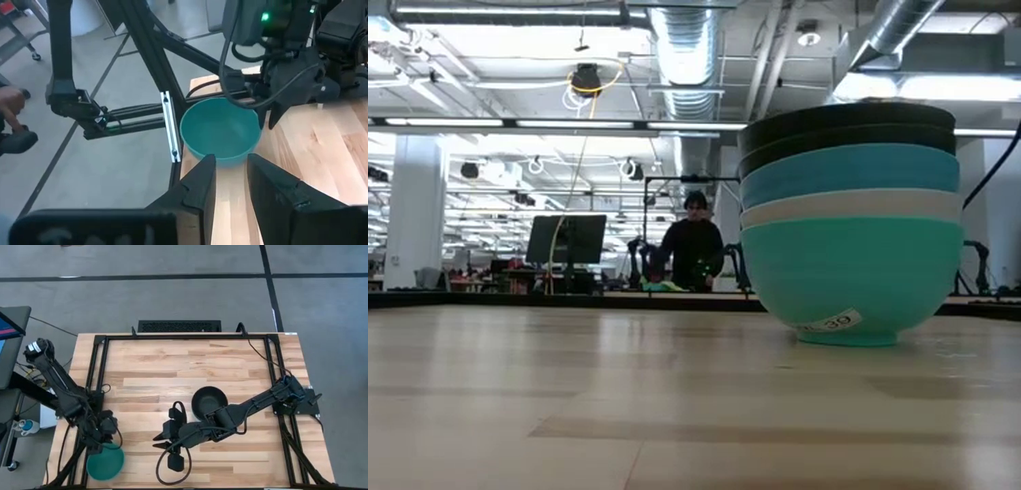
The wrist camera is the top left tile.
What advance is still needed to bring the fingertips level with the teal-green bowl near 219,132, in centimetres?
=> 33.1 centimetres
